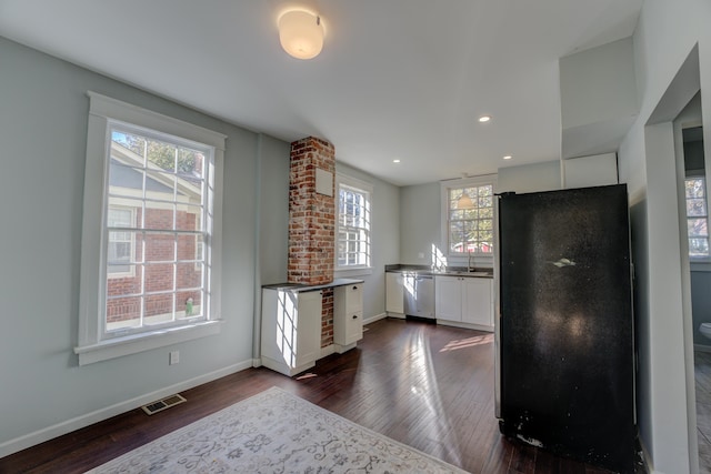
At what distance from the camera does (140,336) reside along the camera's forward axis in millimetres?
2590

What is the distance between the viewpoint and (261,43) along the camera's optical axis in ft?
6.64

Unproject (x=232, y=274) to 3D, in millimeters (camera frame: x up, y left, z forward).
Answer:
(-430, 1396, 3355)

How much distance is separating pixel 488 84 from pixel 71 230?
3563 millimetres

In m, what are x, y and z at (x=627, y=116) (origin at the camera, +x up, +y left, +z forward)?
(0.78, -1.75, 1.90)

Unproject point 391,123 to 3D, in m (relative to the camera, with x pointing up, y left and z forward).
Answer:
(1.28, -0.41, 3.33)

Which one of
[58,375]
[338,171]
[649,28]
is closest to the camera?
[649,28]

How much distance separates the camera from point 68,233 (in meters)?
2.25

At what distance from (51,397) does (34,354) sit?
35 cm

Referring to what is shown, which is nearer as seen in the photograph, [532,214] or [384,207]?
[532,214]

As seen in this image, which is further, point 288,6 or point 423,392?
point 423,392

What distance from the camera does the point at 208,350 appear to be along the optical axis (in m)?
3.10

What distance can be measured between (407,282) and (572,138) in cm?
403

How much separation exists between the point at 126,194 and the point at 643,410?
420cm

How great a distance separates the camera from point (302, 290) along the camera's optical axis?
3.29 meters

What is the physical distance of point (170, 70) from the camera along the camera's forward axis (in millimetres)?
2354

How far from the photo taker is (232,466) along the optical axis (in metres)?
1.87

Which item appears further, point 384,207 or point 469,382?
point 384,207

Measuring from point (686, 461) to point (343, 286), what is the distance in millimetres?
3161

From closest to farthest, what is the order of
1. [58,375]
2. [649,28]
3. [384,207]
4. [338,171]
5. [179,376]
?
[649,28]
[58,375]
[179,376]
[338,171]
[384,207]

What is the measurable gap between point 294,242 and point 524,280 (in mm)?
2667

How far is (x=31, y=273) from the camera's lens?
2088 millimetres

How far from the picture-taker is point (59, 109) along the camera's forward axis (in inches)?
87.9
